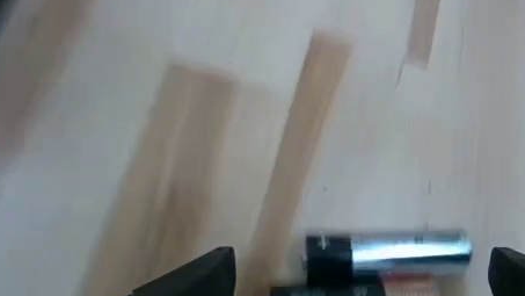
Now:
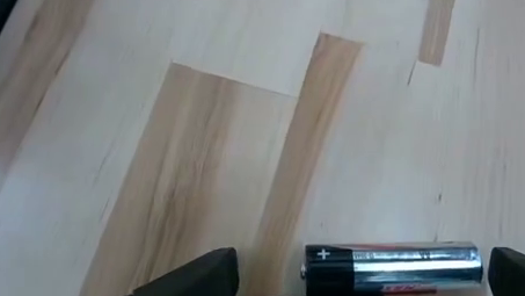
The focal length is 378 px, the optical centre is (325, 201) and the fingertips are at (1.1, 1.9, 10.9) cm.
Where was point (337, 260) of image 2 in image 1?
[336, 250]
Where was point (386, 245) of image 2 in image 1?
[381, 233]
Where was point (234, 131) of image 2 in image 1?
[233, 128]
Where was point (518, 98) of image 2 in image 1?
[500, 96]
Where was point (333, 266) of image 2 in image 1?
[332, 256]
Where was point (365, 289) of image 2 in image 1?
[363, 275]
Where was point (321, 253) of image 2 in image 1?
[321, 243]
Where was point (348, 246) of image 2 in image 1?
[345, 235]
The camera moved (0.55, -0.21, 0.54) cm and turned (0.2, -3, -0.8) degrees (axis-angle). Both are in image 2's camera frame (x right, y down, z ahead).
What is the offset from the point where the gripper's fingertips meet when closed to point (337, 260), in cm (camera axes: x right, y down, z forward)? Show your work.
In image 1: (336, 250)
Lens distortion: small
Without the rotation = (336, 250) rotated by (-0.2, 3, 0.8) degrees = (355, 252)
Parallax in x = 355 − 337 = 18 px
Pixels from centre = 355 − 325 = 30 px
Depth = (focal length × move right − pixels from centre × move ahead) / parallax = (378 × 0.55 − 30 × 0.54) / 18 = (207.9 − 16.2) / 18 = 191.7 / 18 = 10.6 cm
Right of the camera = (x − centre x) × depth / focal length = (337 − 325) × 10.6 / 378 = 0.3 cm
Down from the camera = (y − centre y) × depth / focal length = (260 − 201) × 10.6 / 378 = 1.7 cm
Offset = (right, down, depth) − fingertips = (0.3, 1.7, 10.6) − (1.1, 1.9, 10.9) = (-0.8, -0.2, -0.3) cm
Between the fingers? yes
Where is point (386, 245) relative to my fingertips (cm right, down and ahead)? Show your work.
In image 1: (381, 233)
Lens distortion: small
Without the rotation = (381, 233) rotated by (-0.2, 3, 0.8) degrees = (401, 236)
Parallax in x = 401 − 386 = 15 px
Pixels from centre = 401 − 325 = 76 px
Depth = (focal length × move right − pixels from centre × move ahead) / parallax = (378 × 0.55 − 76 × 0.54) / 15 = (207.9 − 41.04) / 15 = 166.86 / 15 = 11.1 cm
Right of the camera = (x − centre x) × depth / focal length = (386 − 325) × 11.1 / 378 = 1.8 cm
Down from the camera = (y − centre y) × depth / focal length = (245 − 201) × 11.1 / 378 = 1.3 cm
Offset = (right, down, depth) − fingertips = (1.8, 1.3, 11.1) − (1.1, 1.9, 10.9) = (0.7, -0.6, 0.2) cm
Between the fingers? yes
